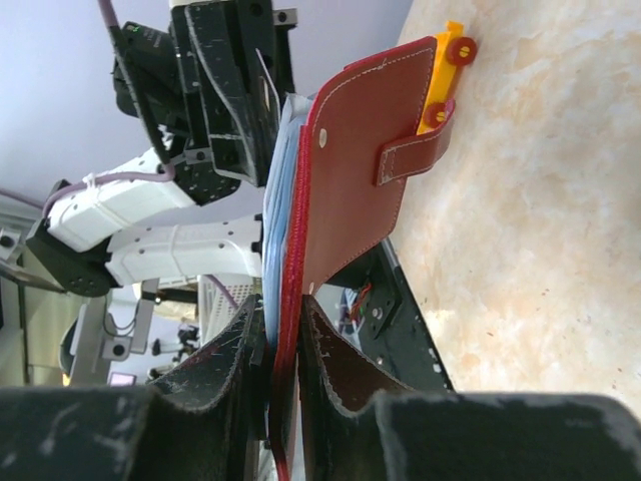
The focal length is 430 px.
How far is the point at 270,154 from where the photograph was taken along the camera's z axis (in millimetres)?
227

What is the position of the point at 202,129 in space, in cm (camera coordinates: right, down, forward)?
(-8.0, -7.5, 28.9)

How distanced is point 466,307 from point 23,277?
0.745 metres

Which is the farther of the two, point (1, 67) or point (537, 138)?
point (1, 67)

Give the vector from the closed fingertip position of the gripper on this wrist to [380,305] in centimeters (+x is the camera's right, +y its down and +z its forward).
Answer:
(8.3, 5.5, 36.8)

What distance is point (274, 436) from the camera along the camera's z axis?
0.105 m

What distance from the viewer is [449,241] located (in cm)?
41.9

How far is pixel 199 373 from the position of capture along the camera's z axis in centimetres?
7.9

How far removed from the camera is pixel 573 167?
0.294m

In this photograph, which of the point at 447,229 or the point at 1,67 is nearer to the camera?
the point at 447,229

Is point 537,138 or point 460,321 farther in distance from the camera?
point 460,321

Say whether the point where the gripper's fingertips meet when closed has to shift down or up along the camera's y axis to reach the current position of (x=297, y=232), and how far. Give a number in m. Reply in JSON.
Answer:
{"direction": "up", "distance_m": 0.023}

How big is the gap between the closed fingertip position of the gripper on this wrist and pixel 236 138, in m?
0.155

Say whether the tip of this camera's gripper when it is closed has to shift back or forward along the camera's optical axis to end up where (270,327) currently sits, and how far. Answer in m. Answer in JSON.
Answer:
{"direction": "back", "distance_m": 0.041}

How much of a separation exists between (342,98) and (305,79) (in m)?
0.614

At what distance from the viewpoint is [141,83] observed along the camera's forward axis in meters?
0.327

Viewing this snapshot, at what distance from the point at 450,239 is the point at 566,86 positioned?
0.518 ft

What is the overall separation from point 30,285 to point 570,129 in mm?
839

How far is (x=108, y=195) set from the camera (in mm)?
433

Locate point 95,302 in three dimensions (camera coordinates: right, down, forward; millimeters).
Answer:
(-396, 108, 736)

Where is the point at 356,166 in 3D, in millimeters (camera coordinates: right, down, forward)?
(14, -29, 170)

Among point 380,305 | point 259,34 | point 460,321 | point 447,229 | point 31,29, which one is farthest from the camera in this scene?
point 31,29

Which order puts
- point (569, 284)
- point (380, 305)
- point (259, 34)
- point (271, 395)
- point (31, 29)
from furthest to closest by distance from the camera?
point (31, 29)
point (380, 305)
point (569, 284)
point (259, 34)
point (271, 395)

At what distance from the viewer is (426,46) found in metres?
0.170

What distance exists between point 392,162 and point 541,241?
0.593ft

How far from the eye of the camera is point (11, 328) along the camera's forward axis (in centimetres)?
387.4

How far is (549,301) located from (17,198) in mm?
884
